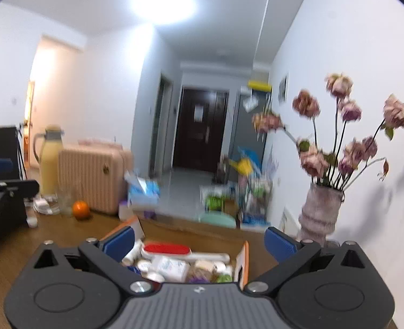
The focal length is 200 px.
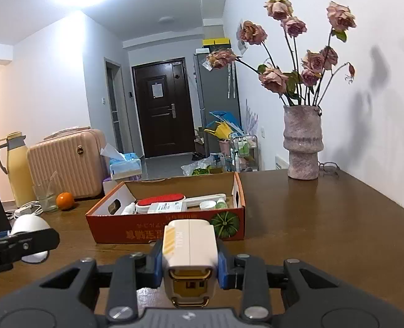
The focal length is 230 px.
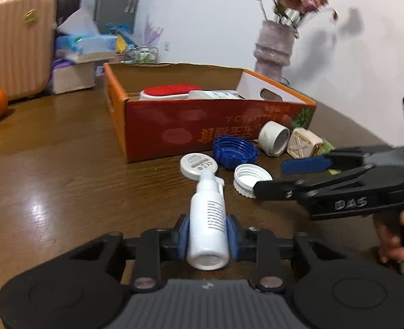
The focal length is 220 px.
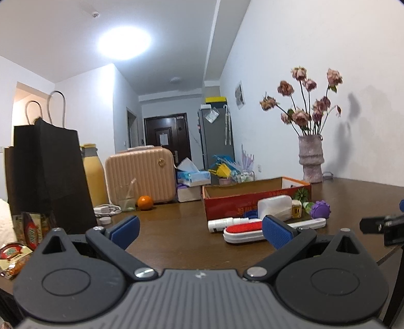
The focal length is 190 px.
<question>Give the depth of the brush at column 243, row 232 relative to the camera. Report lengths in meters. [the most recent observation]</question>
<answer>approx. 0.359 meters</answer>
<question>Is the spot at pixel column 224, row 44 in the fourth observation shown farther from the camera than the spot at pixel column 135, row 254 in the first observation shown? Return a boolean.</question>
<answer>true</answer>
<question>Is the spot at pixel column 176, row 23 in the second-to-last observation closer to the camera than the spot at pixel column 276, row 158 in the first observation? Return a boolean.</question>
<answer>true</answer>
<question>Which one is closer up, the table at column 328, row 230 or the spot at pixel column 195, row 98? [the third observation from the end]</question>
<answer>the table at column 328, row 230</answer>
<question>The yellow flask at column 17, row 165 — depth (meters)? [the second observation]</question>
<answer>approx. 0.693 meters</answer>
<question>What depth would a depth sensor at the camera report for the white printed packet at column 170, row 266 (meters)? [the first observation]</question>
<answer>approx. 0.388 meters</answer>
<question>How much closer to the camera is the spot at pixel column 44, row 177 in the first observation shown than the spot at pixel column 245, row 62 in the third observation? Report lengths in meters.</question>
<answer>0.398 meters</answer>
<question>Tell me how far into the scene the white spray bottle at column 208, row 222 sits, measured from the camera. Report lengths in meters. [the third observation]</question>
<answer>approx. 0.138 meters</answer>
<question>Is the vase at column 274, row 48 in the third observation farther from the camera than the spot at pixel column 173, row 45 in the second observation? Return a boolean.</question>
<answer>false</answer>
